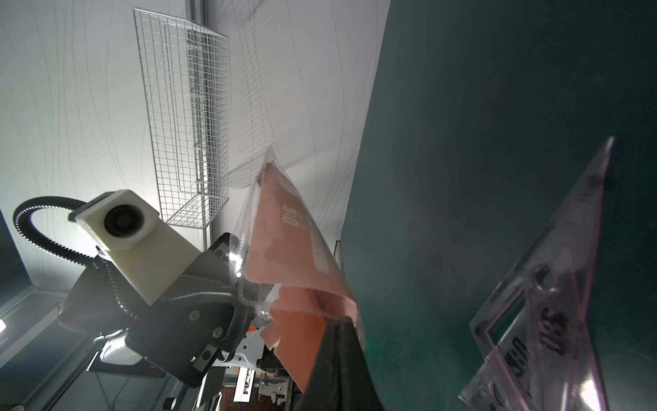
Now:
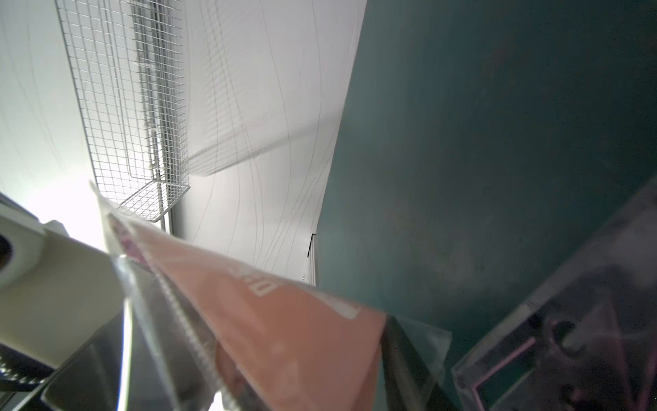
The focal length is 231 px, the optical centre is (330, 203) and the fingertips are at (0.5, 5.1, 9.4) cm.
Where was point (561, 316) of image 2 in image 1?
[540, 266]
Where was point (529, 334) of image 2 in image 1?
[522, 282]
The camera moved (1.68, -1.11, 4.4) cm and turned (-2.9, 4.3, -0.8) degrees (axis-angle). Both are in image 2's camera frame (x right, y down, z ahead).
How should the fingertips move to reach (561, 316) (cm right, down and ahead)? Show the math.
In image 1: (540, 266)
Lens distortion: small
With the camera's turn undone = (540, 266) rotated by (2.9, -4.3, 0.8) degrees = (507, 253)
Parallax in y = 253 - 316 = -63 px
Pixels from centre = 253 - 203 = 50 px
Depth = (focal length * move down - pixels from centre * move ahead) / parallax = (231 * (-1.11) - 50 * 4.4) / (-63) = (-256.41 - 220) / (-63) = -476.41 / (-63) = 7.6 cm
Right of the camera ~ 7.6 cm
Down from the camera ~ 3.5 cm
Offset = (right, down, depth) - fingertips = (7.6, 3.5, 7.6) - (0.5, 5.1, 9.4) = (7.1, -1.6, -1.8) cm
Between the fingers? no
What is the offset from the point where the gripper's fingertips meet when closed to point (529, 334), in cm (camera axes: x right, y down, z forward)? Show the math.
In image 1: (522, 282)
Lens distortion: small
With the camera's turn undone = (522, 282) rotated by (2.9, -4.3, 0.8) degrees = (491, 268)
Parallax in y = 268 - 334 = -66 px
Pixels from centre = 268 - 203 = 65 px
Depth = (focal length * move down - pixels from centre * move ahead) / parallax = (231 * (-1.11) - 65 * 4.4) / (-66) = (-256.41 - 286) / (-66) = -542.41 / (-66) = 8.2 cm
Right of the camera ~ 7.1 cm
Down from the camera ~ 4.4 cm
Offset = (right, down, depth) - fingertips = (7.1, 4.4, 8.2) - (0.5, 5.1, 9.4) = (6.6, -0.7, -1.2) cm
Between the fingers? no
